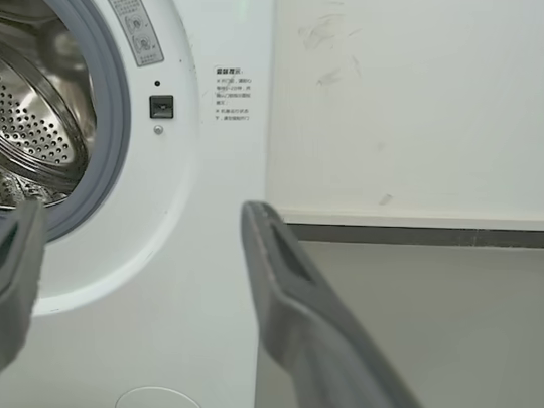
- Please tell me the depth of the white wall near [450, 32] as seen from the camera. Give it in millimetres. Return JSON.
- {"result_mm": 1037}
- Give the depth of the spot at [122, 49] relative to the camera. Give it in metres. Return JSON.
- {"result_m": 0.433}
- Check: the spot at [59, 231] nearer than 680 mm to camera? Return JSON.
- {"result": true}
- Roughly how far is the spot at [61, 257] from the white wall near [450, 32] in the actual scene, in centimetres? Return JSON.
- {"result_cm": 84.8}
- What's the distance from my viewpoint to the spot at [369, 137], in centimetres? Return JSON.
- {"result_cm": 111.3}
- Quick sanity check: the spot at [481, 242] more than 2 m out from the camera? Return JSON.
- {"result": false}
